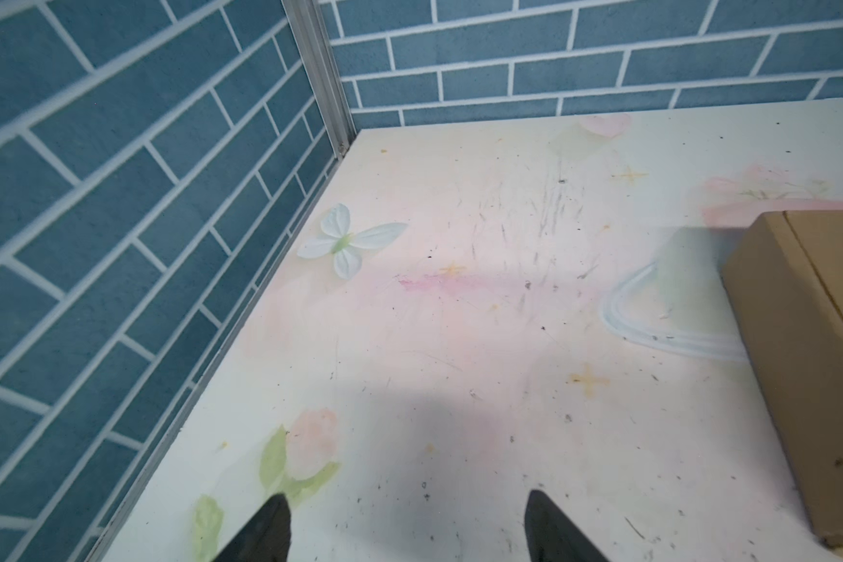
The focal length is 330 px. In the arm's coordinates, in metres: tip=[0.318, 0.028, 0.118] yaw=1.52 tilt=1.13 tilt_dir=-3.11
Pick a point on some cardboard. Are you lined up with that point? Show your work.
Cardboard: at (783, 253)
Where the gripper would land, going straight down: (432, 545)
Offset right in the picture ≈ 0.211 m
Offset up in the picture ≈ 0.122 m
Picture right, in the arm's axes = (cos(yaw), sin(yaw)) = (cos(1.52), sin(1.52)) = (0.051, 0.999)
Picture up, in the arm's axes = (-sin(yaw), cos(yaw)) = (-0.999, 0.051)
Move = offset right · picture right + offset up · picture up = 0.211 · (0.051, 0.999) + 0.122 · (-0.999, 0.051) = (-0.111, 0.217) m
Goal = tip + move = (0.318, 0.028) + (-0.111, 0.217) = (0.207, 0.245) m
Distance to move = √((-0.111)² + 0.217²) = 0.244 m
Lined up (within 0.02 m)? 0.244 ≥ 0.02, so no
